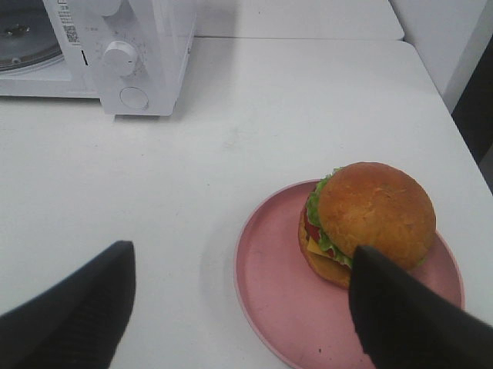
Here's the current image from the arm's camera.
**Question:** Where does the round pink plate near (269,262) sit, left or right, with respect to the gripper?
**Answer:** right

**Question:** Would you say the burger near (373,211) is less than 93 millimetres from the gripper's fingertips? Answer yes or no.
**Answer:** no

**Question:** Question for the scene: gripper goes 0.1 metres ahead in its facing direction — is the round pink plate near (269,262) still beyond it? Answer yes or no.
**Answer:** yes

